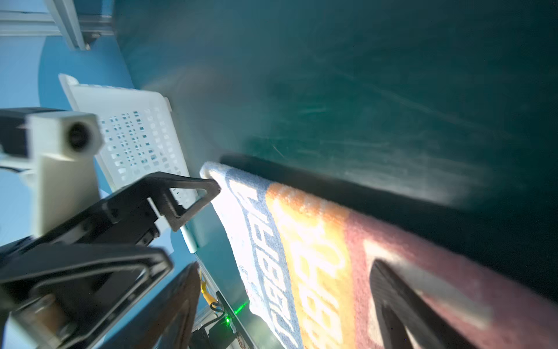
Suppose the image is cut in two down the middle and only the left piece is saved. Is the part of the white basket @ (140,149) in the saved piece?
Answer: yes
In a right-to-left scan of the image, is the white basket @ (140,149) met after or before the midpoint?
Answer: after
